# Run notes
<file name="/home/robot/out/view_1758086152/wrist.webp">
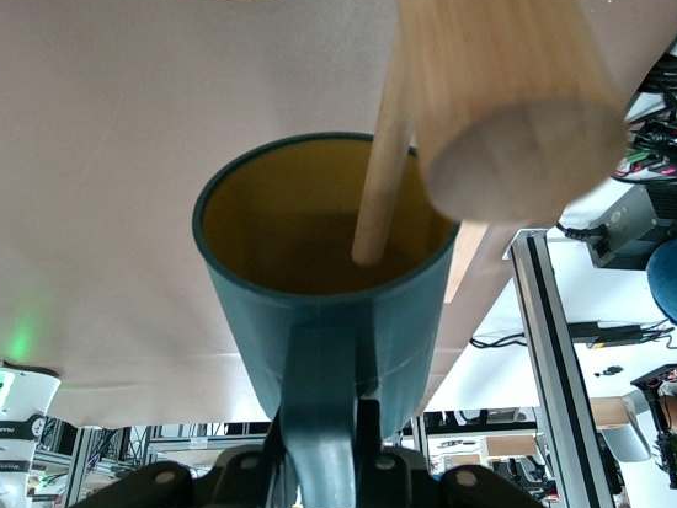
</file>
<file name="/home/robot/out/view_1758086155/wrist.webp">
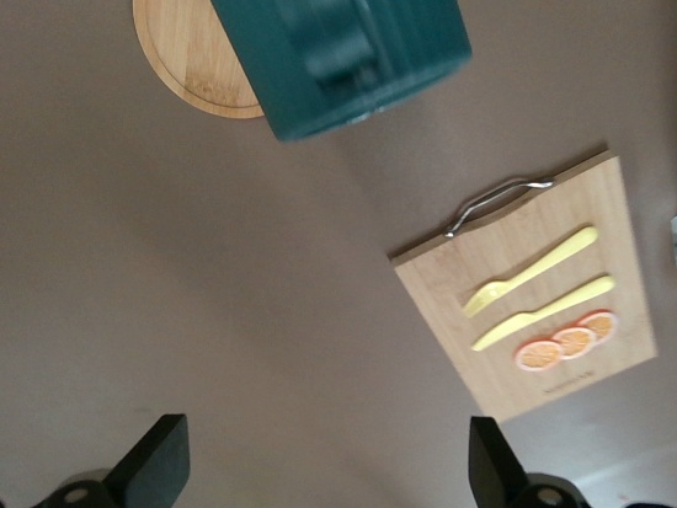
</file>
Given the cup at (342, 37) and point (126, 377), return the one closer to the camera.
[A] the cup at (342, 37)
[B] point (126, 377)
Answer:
A
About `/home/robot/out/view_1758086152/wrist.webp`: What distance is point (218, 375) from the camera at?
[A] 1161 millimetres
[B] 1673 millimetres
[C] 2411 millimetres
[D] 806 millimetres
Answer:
A
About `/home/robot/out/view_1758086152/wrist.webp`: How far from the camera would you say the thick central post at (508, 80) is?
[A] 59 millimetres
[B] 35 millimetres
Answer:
A
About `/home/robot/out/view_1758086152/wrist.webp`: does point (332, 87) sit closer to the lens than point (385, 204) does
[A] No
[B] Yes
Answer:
A
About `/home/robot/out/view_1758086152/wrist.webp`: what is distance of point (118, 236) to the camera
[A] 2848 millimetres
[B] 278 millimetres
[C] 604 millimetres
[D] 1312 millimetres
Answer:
C
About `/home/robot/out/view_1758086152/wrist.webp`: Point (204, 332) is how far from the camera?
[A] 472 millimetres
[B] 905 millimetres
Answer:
B
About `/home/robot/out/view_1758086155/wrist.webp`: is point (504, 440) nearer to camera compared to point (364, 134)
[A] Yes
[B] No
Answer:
A
